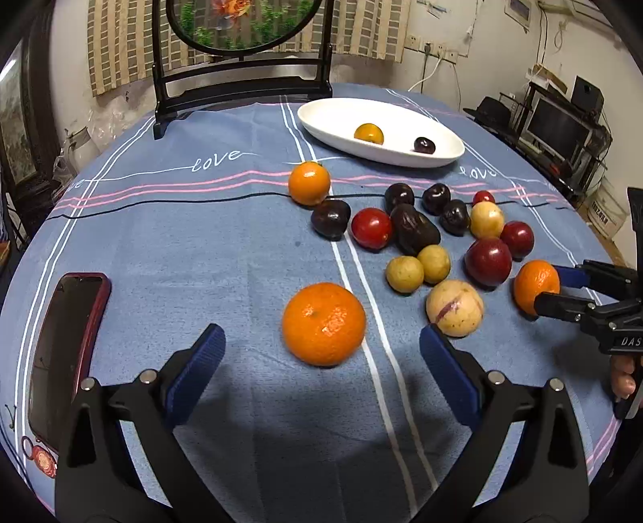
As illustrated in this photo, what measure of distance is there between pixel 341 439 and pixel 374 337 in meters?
0.064

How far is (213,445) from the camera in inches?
3.52

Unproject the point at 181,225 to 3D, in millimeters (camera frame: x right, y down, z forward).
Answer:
(-122, -26, 191)

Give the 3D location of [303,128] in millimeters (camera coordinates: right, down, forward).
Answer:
(-27, -191, 338)

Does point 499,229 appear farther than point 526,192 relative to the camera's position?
No

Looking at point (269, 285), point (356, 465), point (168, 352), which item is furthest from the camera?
point (269, 285)

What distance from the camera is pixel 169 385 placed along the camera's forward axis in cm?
6.2

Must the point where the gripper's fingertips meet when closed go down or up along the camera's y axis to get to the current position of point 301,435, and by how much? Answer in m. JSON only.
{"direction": "down", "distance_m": 0.055}

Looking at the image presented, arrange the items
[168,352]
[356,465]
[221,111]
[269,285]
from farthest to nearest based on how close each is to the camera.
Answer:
1. [221,111]
2. [269,285]
3. [168,352]
4. [356,465]

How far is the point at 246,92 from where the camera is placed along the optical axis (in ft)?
1.318

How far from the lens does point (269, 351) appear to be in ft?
0.425

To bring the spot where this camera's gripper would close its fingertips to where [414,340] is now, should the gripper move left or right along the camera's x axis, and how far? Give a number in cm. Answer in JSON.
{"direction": "right", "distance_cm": 5.8}

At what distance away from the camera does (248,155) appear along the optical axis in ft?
0.841

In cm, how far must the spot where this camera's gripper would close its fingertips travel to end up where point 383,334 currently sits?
4.2

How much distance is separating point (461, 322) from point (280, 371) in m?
0.109

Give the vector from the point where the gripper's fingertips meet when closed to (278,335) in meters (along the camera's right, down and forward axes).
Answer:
(-0.025, 0.011, 0.006)

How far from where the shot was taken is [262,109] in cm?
40.6

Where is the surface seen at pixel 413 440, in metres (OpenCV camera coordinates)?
(0.049, 0.098, 0.097)

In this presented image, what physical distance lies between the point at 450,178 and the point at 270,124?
27.5cm

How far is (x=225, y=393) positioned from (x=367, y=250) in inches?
5.58

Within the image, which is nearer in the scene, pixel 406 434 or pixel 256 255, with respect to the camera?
pixel 406 434

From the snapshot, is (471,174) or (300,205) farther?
(471,174)

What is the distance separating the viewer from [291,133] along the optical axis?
0.318 meters

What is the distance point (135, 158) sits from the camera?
27.2 centimetres

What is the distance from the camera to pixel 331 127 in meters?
0.341

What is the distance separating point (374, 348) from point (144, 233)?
0.210 metres
